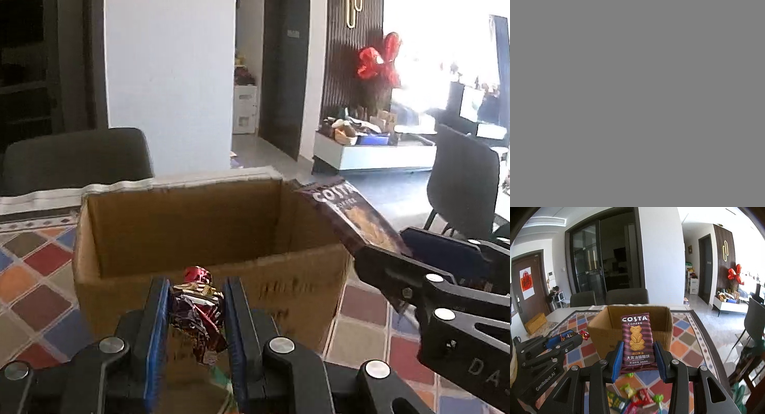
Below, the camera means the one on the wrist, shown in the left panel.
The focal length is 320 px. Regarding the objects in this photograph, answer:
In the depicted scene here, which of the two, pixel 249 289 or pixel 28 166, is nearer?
pixel 249 289

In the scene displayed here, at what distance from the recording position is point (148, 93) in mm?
1302

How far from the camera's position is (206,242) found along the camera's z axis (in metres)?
0.377

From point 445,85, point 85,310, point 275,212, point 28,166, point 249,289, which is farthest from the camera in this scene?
point 445,85

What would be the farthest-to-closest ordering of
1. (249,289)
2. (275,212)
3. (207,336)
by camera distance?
1. (275,212)
2. (249,289)
3. (207,336)

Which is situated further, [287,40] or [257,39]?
[257,39]

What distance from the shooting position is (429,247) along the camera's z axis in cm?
16.8

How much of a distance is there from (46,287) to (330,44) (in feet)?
8.706

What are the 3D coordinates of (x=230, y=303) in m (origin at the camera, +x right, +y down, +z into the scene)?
(-0.008, 0.032, 0.102)

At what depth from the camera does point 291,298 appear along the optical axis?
26.1cm

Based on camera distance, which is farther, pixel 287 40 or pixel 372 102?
pixel 287 40

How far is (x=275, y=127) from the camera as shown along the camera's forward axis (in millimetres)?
3592

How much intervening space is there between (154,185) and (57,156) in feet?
0.814

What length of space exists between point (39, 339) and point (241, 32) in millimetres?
4167

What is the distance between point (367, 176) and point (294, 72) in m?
1.265

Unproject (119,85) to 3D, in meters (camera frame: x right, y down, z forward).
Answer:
(-0.576, -0.538, 1.225)

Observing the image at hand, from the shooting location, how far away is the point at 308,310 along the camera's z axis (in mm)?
281

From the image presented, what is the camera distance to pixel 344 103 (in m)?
2.664

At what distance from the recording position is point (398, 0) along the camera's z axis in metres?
2.389

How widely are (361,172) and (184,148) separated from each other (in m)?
1.677

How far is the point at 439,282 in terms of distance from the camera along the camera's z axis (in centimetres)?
11.9

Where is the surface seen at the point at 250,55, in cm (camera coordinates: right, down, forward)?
(0.6, -186.9, 360.7)

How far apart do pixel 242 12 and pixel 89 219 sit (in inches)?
161.53
